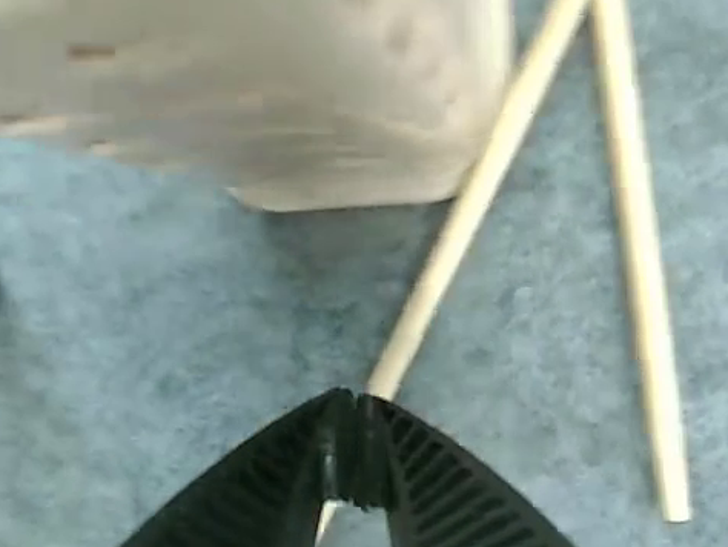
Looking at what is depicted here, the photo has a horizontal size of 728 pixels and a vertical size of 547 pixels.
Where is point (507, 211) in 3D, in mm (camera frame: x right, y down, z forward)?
(34, -15, 161)

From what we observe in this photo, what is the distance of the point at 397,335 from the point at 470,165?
0.144ft

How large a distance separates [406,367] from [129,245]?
0.305 feet

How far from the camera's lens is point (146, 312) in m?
0.202

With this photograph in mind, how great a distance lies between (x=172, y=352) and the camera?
0.197 metres

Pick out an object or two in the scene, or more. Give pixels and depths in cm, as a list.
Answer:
- wooden chopstick (478, 211): 16.2 cm

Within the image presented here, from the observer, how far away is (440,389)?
16.4 cm

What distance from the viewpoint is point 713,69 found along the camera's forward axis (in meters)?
0.144

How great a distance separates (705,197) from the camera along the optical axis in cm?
14.3

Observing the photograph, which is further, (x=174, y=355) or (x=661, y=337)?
(x=174, y=355)

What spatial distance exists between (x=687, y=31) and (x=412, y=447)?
0.349ft

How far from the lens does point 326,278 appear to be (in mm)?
179

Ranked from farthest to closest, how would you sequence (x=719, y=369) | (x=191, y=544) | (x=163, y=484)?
(x=163, y=484) → (x=719, y=369) → (x=191, y=544)

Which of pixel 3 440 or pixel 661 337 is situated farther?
pixel 3 440

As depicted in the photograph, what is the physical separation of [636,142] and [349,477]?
0.094 metres

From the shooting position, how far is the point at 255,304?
18.6 centimetres

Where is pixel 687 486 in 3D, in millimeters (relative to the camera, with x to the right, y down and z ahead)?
(67, 44, 140)

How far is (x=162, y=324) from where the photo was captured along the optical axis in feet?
0.654
